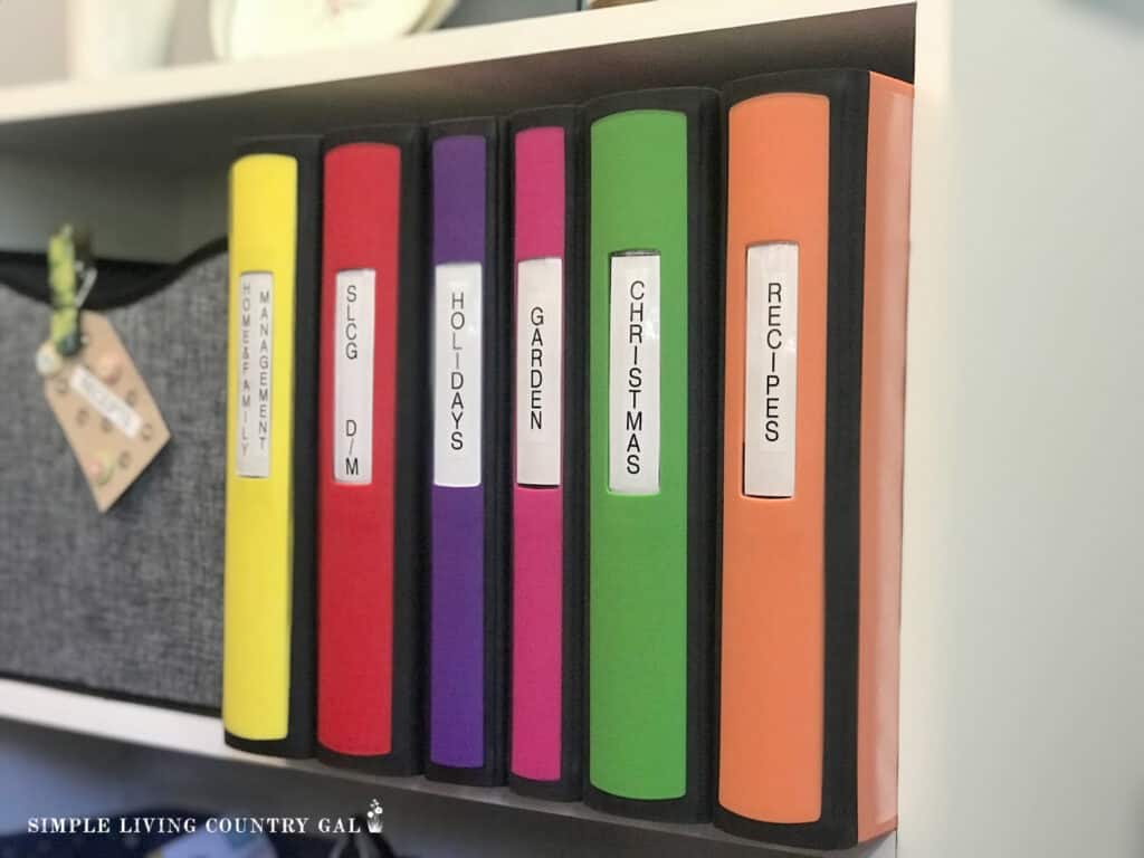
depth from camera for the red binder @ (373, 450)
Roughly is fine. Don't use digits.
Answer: Twenty-nine inches.
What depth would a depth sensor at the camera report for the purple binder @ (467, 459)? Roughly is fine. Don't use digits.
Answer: Twenty-nine inches.
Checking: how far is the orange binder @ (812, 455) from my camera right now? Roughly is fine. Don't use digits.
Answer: Twenty-five inches.
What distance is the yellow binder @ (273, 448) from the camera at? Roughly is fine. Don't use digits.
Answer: Thirty inches.
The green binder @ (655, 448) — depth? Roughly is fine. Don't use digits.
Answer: Twenty-seven inches.
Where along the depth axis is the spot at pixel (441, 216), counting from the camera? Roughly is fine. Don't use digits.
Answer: Twenty-nine inches.
